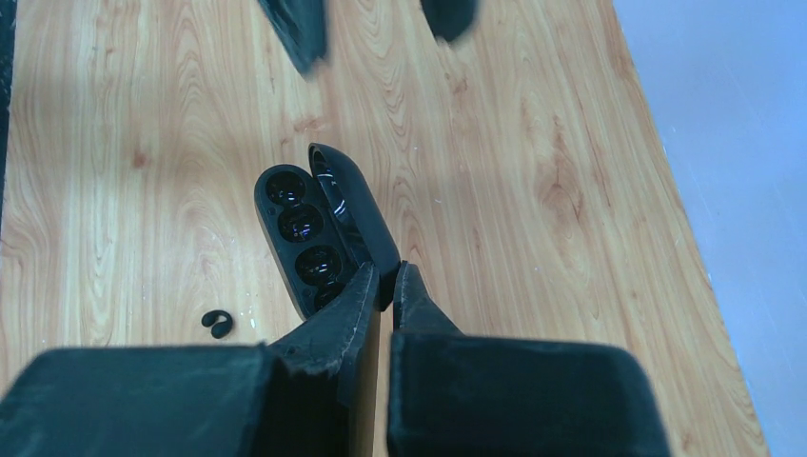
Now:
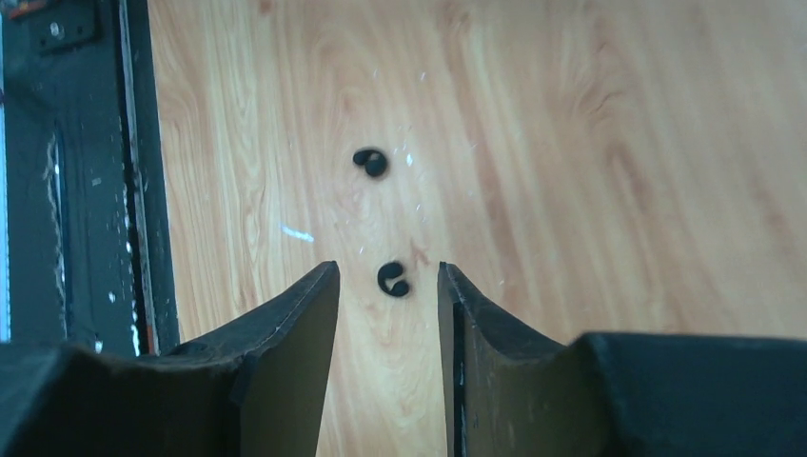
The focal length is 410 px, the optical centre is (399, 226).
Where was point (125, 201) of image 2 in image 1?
out of view
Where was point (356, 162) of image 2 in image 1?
[204, 323]
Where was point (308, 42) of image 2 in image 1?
[176, 203]
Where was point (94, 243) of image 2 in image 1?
out of view
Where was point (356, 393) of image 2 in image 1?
out of view
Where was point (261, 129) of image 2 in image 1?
[116, 279]
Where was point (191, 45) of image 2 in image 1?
[53, 183]
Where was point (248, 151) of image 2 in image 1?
[99, 299]
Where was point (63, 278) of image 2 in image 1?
out of view
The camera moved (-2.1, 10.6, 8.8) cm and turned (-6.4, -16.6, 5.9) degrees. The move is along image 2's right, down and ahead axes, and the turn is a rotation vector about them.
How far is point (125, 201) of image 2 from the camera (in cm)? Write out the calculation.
Match in image 1: out of view, so can't triangulate
Estimated depth ≈ 35.7 cm
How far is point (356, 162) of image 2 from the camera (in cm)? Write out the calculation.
Match in image 1: (204, 323)
Lens distortion: small
Without the rotation = (204, 323) rotated by (6.4, 16.6, -5.9) degrees = (345, 281)
Shift in y = 281 - 162 = 119 px
Pixels from centre = 281 - 226 = 55 px
Depth = (focal length · move down - pixels from centre · move ahead) / shift = (410 · 10.6 - 55 · 8.8) / 119 = (4346 - 484) / 119 = 3862 / 119 = 32.5 cm
